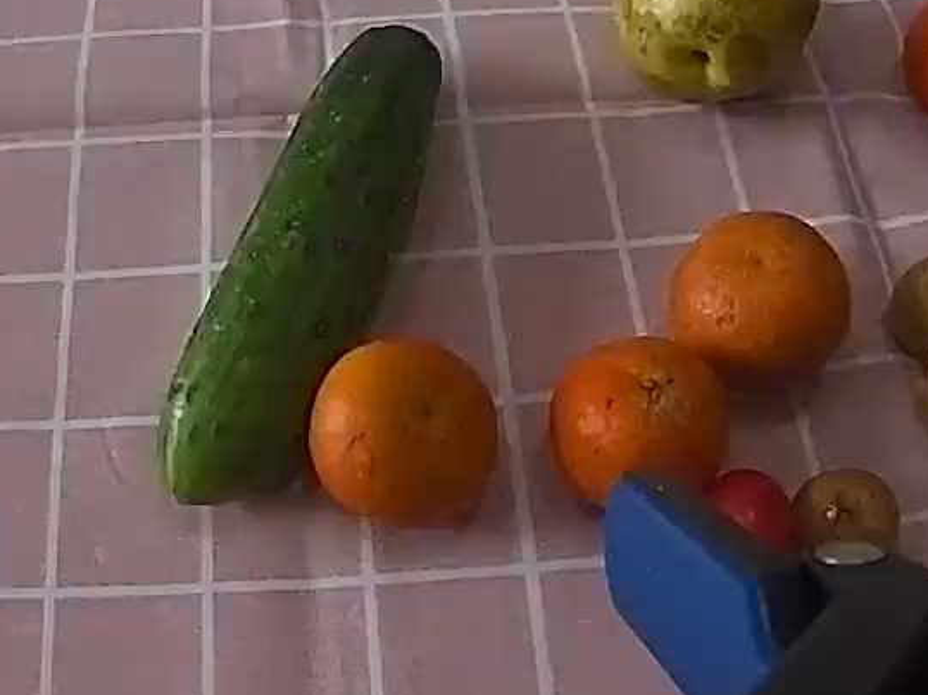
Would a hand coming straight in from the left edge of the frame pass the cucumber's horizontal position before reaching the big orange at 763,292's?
yes
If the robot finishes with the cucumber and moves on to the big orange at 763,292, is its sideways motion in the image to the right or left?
right
